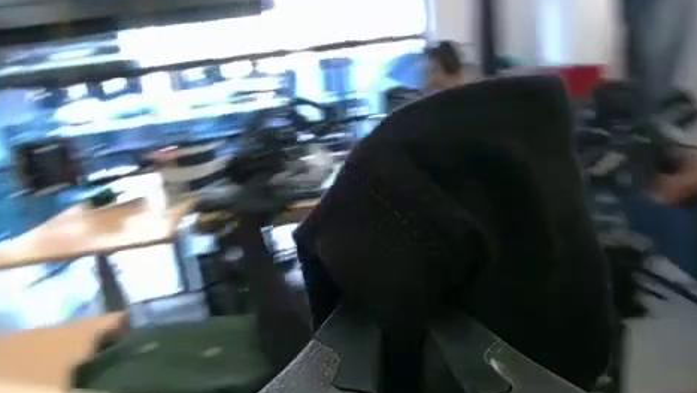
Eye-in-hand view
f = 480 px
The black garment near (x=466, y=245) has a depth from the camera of 9 centimeters.
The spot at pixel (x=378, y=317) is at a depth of 8 centimeters.
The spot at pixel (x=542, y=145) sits 11 centimeters from the camera.
